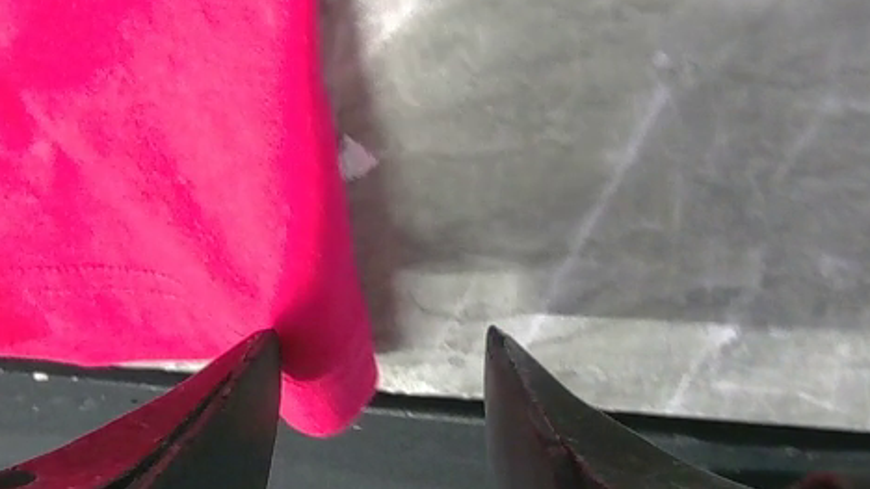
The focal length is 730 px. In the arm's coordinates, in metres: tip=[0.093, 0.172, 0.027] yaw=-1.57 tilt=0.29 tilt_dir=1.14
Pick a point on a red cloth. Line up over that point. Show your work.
Red cloth: pixel (69, 155)
Where the gripper would land: (404, 284)
Error right in the image ≈ -0.071 m
Error up in the image ≈ 0.027 m
Image right, in the arm's axes = (cos(yaw), sin(yaw)) = (cos(-1.57), sin(-1.57)) = (0.001, -1.000)
Image up, in the arm's axes = (-sin(yaw), cos(yaw)) = (1.000, 0.001)
Move = error right * image right + error up * image up = -0.071 * (0.001, -1.000) + 0.027 * (1.000, 0.001) = (0.027, 0.071) m
Target = tip + move = (0.093, 0.172) + (0.027, 0.071) = (0.120, 0.243) m
Length of the move = sqrt(0.027^2 + 0.071^2) = 0.076 m
Lined up to begin with (within 0.02 m)? 0.076 >= 0.02, so no
